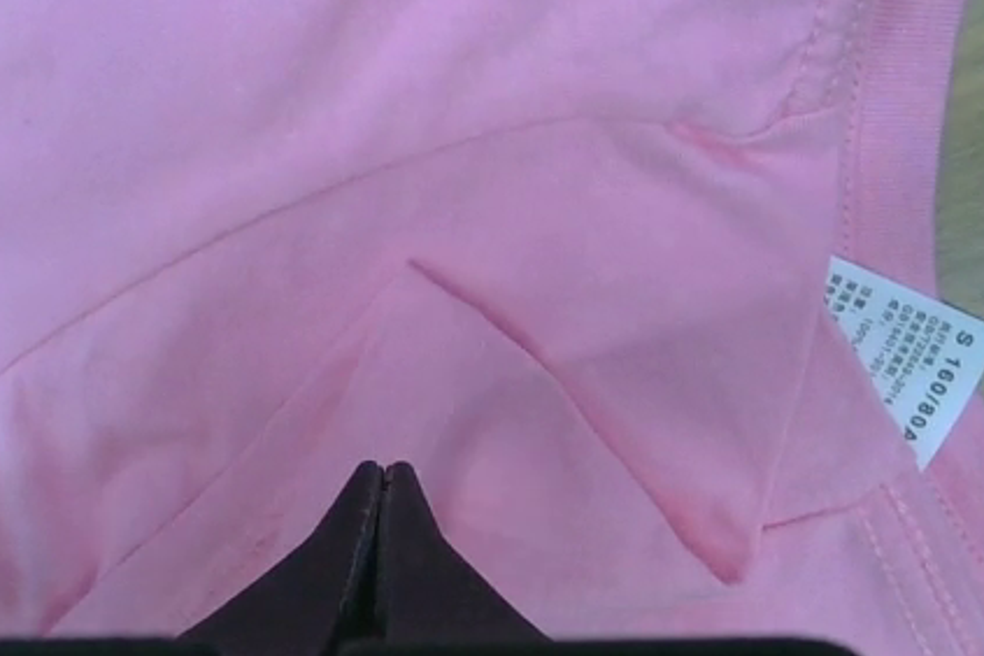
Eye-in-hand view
If a rail moved the gripper sideways until it reached the white tag at column 922, row 352, would it carry the gripper right or left in the camera image?

Right

Which side of the white tag at column 922, row 352 do I nudge, left or right, so it ends up farther from the middle of the image?

Left

